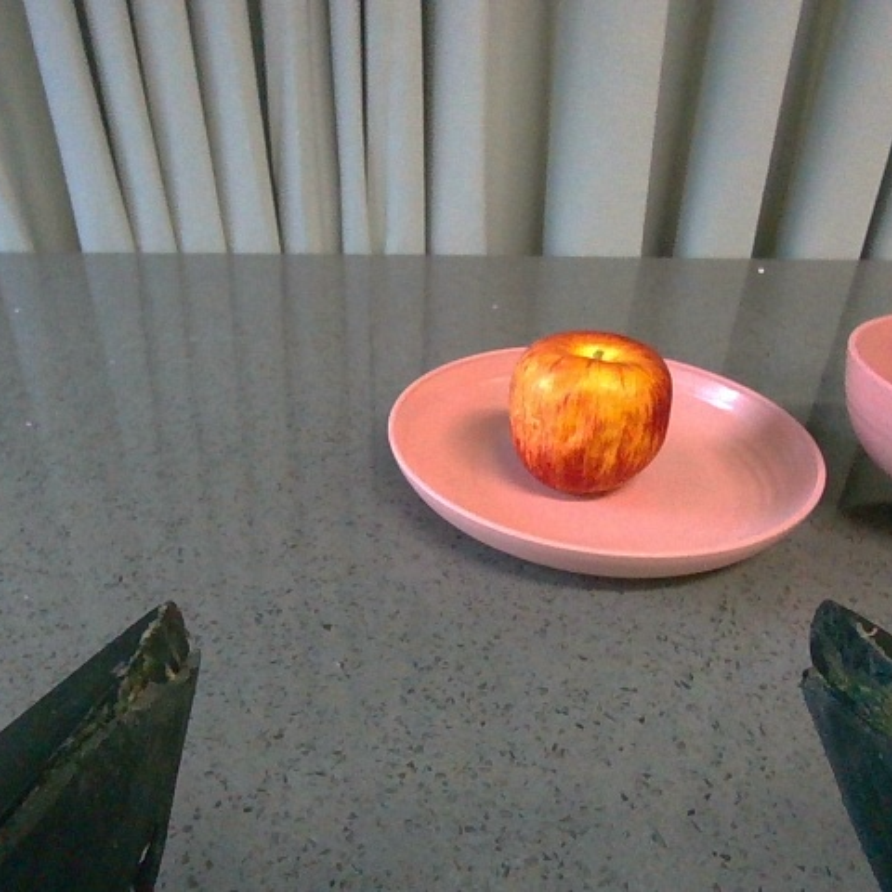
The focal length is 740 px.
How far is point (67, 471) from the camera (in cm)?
35.6
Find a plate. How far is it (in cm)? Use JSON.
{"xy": [736, 474], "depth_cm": 34.3}
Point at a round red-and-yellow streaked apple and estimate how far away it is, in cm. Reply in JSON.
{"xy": [591, 391], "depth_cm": 29.3}
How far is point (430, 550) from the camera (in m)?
0.300
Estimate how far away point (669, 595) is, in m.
0.277
